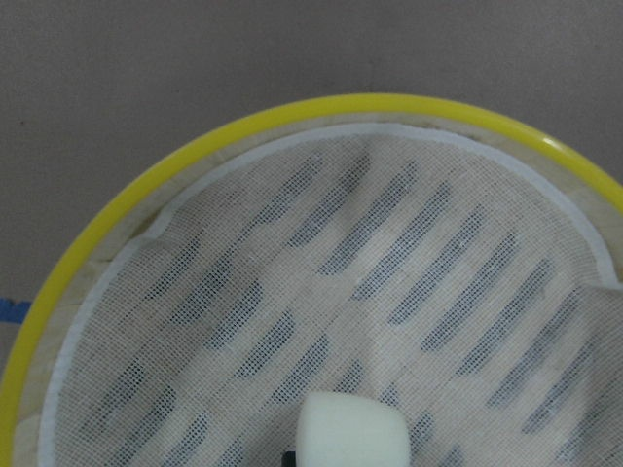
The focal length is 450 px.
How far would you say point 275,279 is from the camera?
0.17 metres

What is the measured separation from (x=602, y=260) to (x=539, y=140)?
0.175ft

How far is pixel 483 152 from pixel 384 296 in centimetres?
6.1

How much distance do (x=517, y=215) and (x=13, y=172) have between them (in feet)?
0.67

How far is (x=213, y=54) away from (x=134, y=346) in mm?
126

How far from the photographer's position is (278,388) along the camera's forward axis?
6.45 inches

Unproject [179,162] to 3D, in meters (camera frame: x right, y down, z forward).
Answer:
(-0.040, -0.022, 0.135)

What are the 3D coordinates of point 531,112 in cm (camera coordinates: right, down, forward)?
(9.7, -5.4, 19.9)

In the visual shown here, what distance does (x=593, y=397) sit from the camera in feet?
0.54

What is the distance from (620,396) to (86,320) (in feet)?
0.62

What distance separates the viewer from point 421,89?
199 millimetres

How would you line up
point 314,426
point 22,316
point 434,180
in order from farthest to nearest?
point 22,316 > point 434,180 > point 314,426

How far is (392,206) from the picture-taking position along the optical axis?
167mm

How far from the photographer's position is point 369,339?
0.17 m

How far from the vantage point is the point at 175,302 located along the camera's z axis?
163 millimetres

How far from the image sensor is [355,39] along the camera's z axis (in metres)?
0.20

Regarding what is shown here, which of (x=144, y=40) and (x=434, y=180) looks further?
(x=144, y=40)

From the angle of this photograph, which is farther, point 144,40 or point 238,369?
point 144,40

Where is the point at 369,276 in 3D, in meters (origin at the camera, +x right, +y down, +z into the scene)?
(0.021, 0.015, 0.168)

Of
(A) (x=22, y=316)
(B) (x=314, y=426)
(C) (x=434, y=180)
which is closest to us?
(B) (x=314, y=426)

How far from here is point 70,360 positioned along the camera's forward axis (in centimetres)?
14.8

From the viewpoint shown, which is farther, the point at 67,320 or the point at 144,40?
the point at 144,40

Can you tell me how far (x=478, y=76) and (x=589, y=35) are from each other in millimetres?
55
